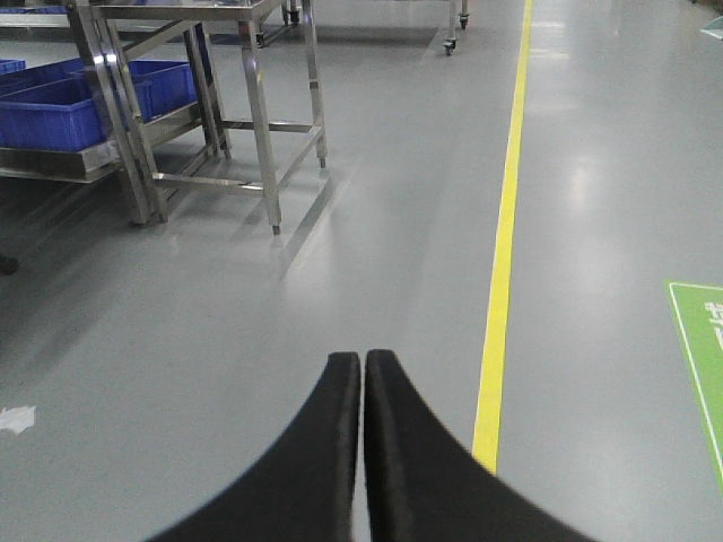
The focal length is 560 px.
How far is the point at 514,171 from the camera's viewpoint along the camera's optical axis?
7.811ft

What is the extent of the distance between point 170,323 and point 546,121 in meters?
2.090

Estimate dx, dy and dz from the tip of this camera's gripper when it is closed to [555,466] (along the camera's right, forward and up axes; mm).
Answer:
(422, 1099, -436)

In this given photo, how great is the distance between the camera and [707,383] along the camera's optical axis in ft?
4.599

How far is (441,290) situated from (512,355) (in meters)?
0.321

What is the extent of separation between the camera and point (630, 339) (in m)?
1.535

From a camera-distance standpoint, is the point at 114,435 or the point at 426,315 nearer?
the point at 114,435

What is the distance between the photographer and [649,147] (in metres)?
2.528

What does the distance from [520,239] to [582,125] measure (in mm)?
1127

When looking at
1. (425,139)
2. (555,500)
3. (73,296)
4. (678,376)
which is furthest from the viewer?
(425,139)

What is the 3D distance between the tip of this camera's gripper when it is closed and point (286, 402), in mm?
1328

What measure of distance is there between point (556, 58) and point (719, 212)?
78.53 inches

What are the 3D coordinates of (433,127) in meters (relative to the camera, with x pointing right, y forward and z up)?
(0.365, 2.814, 0.635)

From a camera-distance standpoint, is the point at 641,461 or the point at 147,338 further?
the point at 147,338

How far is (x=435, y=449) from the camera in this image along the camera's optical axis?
3.11 inches

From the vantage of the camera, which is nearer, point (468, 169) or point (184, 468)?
point (184, 468)

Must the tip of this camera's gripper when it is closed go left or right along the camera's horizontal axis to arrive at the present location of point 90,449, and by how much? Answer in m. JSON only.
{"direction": "left", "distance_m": 0.622}

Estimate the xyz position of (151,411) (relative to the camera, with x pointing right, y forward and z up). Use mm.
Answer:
(-515, 1385, -393)

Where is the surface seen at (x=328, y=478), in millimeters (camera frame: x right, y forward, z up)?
(-4, 71, -29)

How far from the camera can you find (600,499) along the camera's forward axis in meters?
1.154

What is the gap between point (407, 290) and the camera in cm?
173.4

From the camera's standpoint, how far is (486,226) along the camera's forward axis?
202.9 centimetres

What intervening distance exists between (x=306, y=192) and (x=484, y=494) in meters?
2.260

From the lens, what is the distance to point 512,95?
314.2 cm

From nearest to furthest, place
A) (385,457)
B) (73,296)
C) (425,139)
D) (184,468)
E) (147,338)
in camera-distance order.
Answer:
1. (385,457)
2. (184,468)
3. (147,338)
4. (73,296)
5. (425,139)

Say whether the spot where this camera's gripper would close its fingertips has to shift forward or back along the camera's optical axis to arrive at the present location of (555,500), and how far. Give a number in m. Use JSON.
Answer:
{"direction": "forward", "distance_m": 1.034}

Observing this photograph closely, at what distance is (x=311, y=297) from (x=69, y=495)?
0.799 meters
